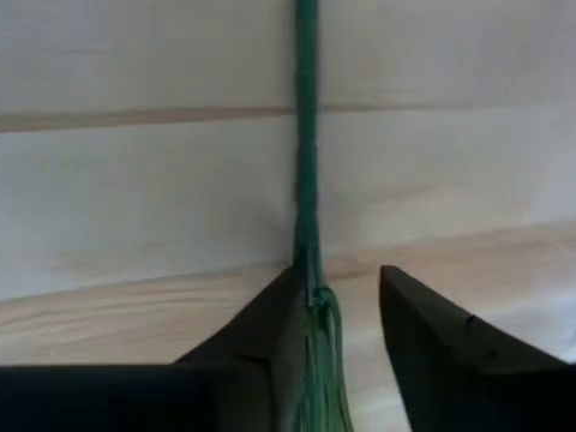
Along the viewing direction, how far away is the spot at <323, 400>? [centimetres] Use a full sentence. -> The spot at <323, 400> is at a depth of 13.8 cm.
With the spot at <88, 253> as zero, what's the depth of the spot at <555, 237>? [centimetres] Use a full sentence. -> Along the optical axis, the spot at <555, 237> lies beyond the spot at <88, 253> by 4.9 cm.
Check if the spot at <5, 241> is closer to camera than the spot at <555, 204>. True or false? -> true
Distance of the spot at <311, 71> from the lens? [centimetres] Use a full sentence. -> The picture puts the spot at <311, 71> at a depth of 9.3 cm.
